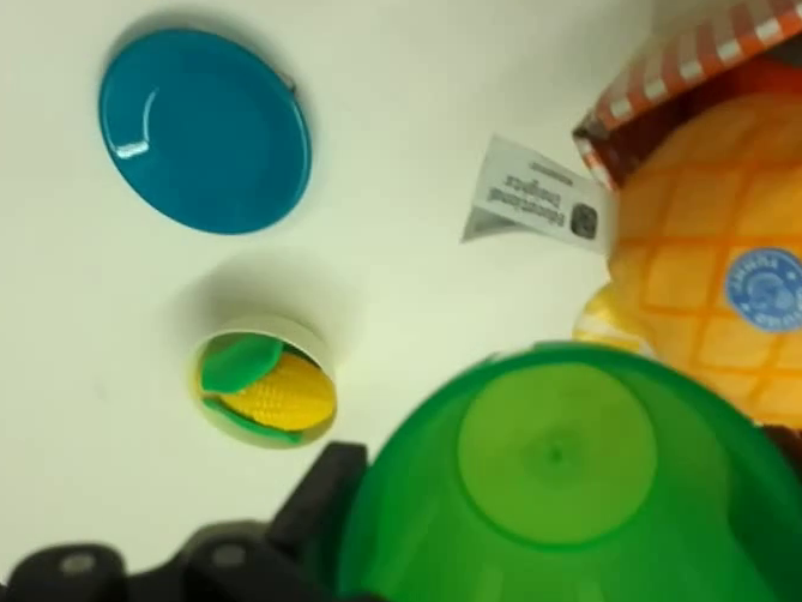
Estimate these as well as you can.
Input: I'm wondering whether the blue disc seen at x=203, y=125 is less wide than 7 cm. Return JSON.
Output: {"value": false}
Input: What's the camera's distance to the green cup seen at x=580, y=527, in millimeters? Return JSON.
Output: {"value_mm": 182}
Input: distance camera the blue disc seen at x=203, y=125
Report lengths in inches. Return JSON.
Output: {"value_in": 15.6}
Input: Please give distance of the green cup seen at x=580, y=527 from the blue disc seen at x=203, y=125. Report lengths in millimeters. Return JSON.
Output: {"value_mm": 283}
